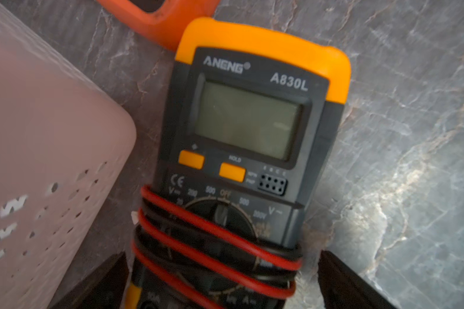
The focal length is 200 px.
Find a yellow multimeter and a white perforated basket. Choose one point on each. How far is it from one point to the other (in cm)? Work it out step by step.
Yellow multimeter: at (259, 88), depth: about 7.6 cm
White perforated basket: at (4, 124), depth: about 5.7 cm
Difference in the image plane: about 7.9 cm
Depth difference = 7.6 - 5.7 = 1.9 cm
Straight-line distance = sqrt(difference in the image plane^2 + depth difference^2) = sqrt(7.9^2 + 1.9^2) = 8.1 cm
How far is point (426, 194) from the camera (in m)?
0.093
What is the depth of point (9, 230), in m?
0.073
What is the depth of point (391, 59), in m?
0.094
